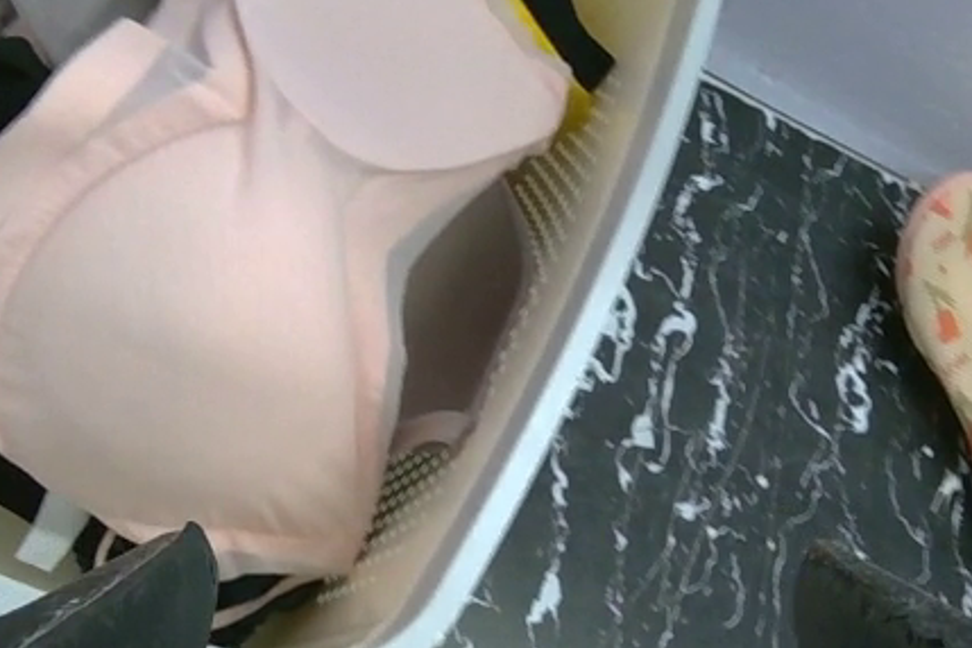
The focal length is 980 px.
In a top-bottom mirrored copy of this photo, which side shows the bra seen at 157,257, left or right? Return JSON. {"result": "left"}
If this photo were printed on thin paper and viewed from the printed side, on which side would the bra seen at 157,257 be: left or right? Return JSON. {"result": "left"}
